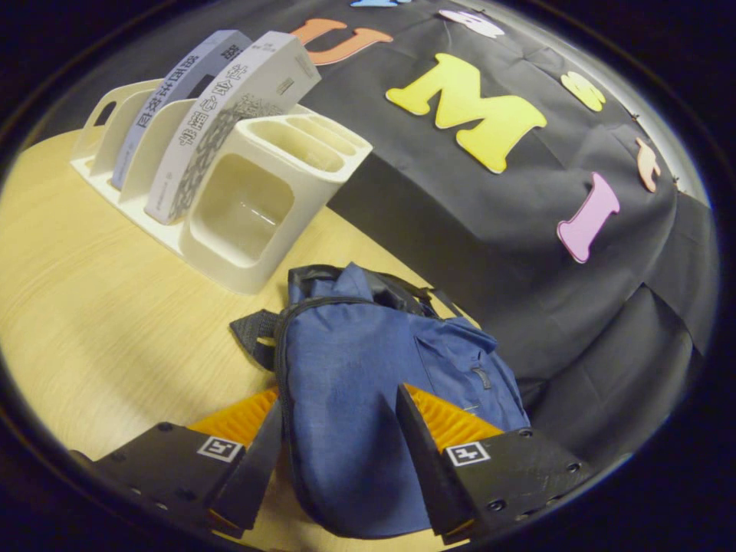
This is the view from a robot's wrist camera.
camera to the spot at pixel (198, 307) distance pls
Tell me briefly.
17 centimeters.
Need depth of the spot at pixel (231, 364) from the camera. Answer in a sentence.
It's roughly 15 centimeters from the lens.
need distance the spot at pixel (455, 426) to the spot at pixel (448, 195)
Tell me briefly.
~57 centimeters
